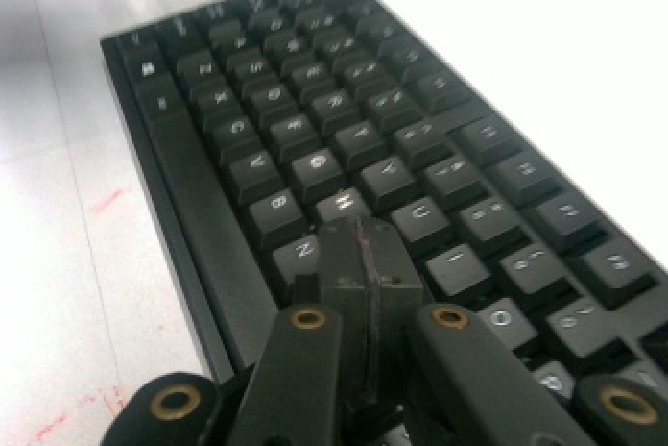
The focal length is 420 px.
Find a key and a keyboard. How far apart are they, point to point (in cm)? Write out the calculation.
Key: pixel (459, 273), depth: about 11.7 cm
Keyboard: pixel (306, 123), depth: about 15.1 cm
Gap across the image: about 6.7 cm
Depth gap = 15.1 - 11.7 = 3.4 cm
Straight-line distance = sqrt(gap across the image^2 + depth gap^2) = sqrt(6.7^2 + 3.4^2) = 7.5 cm
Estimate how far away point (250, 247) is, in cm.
12.9
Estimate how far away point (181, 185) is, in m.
0.142
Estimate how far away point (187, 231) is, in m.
0.133
